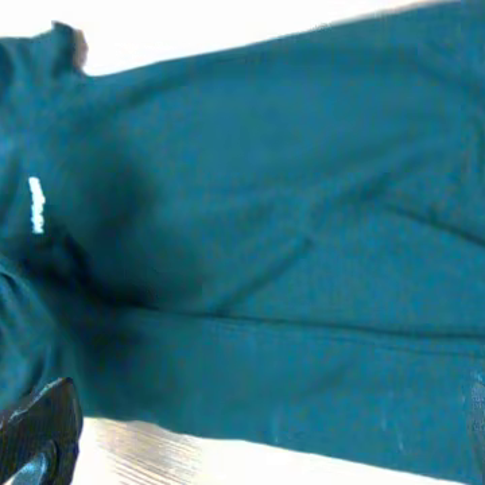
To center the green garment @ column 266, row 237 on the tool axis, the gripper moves 15 mm left and 62 mm down.
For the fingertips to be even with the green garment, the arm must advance 226 mm.
